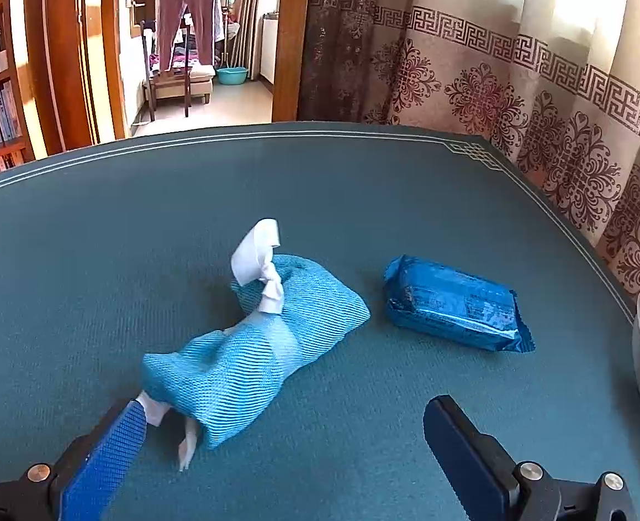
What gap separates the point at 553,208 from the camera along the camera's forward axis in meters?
0.36

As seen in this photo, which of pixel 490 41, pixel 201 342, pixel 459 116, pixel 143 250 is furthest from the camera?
pixel 459 116

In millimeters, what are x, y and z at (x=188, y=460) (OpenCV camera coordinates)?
(-55, 85, 119)

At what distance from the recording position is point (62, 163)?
270mm

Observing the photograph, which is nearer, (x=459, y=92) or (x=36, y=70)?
(x=459, y=92)

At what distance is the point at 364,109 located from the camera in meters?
0.79

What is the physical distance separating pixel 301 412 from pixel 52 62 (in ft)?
4.32

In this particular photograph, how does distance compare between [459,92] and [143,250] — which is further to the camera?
[459,92]

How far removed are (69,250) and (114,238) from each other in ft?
0.12

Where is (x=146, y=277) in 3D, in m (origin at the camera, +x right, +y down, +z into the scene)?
(-0.104, 0.009, 0.186)

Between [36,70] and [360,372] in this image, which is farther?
[36,70]

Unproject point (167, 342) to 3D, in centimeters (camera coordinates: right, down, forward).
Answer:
(-7.9, 4.1, 15.9)

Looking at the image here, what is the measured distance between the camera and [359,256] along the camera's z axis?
0.23 m

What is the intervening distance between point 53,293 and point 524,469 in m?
0.24

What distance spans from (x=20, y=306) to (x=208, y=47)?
2420 millimetres

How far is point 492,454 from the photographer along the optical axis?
0.237 feet

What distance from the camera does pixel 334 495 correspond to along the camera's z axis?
120 millimetres

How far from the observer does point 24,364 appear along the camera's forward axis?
0.13m

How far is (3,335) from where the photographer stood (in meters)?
0.14

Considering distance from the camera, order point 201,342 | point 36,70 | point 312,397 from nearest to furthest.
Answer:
1. point 201,342
2. point 312,397
3. point 36,70

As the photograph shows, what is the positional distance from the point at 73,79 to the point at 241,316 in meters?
1.22

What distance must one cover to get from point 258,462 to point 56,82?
51.91 inches

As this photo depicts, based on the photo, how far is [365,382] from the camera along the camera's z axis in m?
0.16
